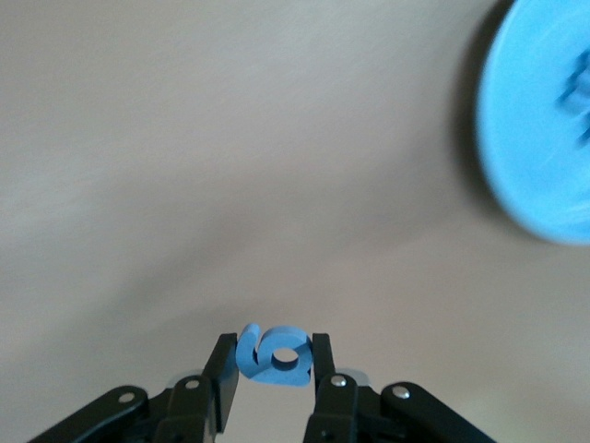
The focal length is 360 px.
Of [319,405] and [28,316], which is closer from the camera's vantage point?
[319,405]

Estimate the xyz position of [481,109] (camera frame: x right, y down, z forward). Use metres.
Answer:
(0.113, -0.070, 0.217)

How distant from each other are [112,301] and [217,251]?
79mm

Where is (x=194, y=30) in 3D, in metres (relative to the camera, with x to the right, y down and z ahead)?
(-0.060, -0.112, 0.207)

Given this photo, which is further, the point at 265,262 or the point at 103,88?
the point at 265,262

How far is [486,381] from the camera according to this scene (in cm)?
30.4

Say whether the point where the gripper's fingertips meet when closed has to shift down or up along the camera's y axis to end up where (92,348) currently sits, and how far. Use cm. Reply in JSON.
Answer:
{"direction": "down", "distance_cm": 2.8}

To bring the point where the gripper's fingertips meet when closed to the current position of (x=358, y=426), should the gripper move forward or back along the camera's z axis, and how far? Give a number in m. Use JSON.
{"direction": "back", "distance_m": 0.062}

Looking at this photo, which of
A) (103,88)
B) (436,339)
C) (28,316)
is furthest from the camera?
(436,339)

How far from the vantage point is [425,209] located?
0.255 m

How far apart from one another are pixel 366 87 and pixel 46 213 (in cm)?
21.7

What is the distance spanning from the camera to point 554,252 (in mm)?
279

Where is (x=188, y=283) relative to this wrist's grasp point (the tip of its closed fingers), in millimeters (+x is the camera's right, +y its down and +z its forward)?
(-64, -18, 82)

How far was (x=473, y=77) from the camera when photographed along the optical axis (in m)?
0.235

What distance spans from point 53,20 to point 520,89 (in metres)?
0.289

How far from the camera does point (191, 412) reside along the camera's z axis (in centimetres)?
10.0

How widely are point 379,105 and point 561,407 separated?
1.057 ft

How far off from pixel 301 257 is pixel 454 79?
15.6cm

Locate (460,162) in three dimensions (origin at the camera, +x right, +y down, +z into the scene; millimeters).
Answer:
(115, -42, 249)

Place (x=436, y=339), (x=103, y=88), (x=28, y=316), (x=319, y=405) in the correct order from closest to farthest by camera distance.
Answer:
1. (x=319, y=405)
2. (x=103, y=88)
3. (x=28, y=316)
4. (x=436, y=339)

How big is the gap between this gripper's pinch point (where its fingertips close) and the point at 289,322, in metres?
0.101

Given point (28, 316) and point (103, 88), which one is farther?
point (28, 316)

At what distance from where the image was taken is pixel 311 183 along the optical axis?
0.786 ft

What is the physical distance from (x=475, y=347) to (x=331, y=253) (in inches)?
6.00

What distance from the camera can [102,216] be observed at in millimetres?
226

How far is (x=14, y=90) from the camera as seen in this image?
20.3cm

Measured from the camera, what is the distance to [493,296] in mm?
282
